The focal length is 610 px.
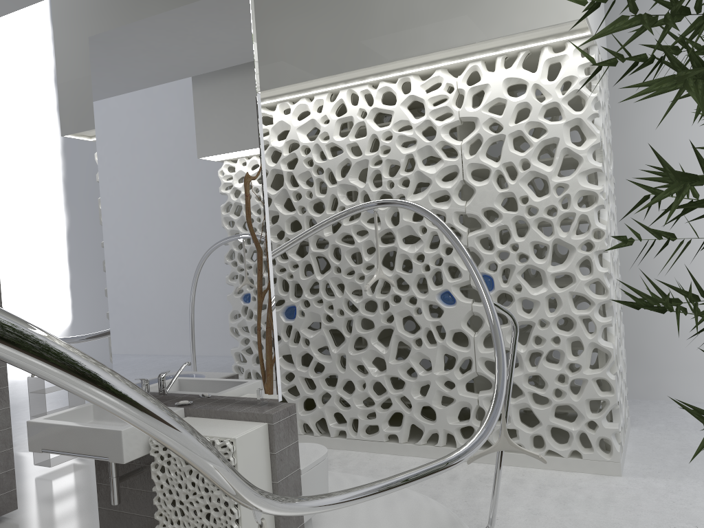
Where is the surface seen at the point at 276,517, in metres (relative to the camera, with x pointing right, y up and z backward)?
(-0.34, -1.15, -2.78)

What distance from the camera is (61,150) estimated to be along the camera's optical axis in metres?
10.2

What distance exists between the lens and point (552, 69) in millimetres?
5024

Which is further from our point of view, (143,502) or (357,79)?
(357,79)

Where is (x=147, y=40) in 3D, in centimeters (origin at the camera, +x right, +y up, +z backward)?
(-107, 117, -318)

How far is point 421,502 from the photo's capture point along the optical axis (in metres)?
3.74

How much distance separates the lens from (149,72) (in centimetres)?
318

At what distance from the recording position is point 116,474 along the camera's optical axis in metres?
2.99

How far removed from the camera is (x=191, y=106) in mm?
3064

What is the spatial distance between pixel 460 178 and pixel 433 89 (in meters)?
1.09

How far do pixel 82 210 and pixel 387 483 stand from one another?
905 cm

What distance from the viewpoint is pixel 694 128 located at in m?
5.98

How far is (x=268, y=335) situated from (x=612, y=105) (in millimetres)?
5002

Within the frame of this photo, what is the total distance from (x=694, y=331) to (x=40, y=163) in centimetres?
1002

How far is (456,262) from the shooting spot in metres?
4.79

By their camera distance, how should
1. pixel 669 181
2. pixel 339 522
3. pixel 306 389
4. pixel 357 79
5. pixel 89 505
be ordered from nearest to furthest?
pixel 669 181, pixel 339 522, pixel 89 505, pixel 357 79, pixel 306 389

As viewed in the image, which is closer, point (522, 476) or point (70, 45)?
point (522, 476)

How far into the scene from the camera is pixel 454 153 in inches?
233

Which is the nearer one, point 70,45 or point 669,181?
point 669,181

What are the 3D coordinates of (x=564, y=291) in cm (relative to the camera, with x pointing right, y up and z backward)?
(154, -20, -444)

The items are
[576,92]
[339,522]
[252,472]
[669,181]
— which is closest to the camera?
[669,181]

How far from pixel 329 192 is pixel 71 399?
9.18 ft

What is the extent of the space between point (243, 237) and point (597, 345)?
2775 millimetres
